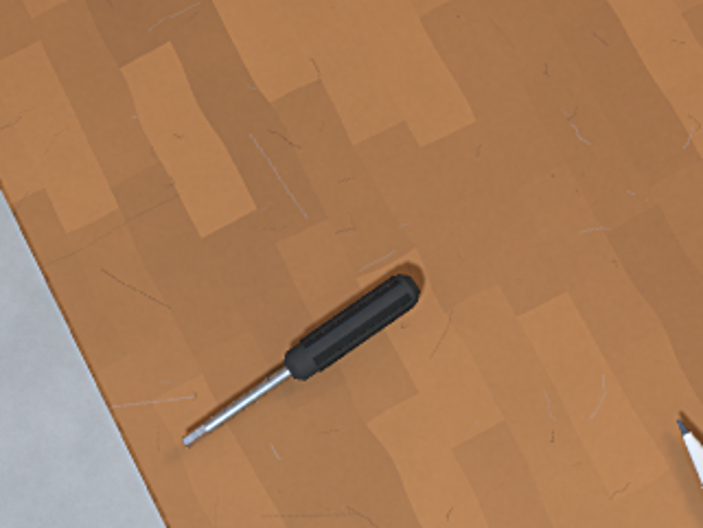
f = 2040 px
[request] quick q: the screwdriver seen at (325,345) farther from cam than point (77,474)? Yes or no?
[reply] No
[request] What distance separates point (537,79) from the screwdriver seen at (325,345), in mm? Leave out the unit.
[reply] 139
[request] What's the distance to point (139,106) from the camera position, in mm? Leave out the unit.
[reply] 829
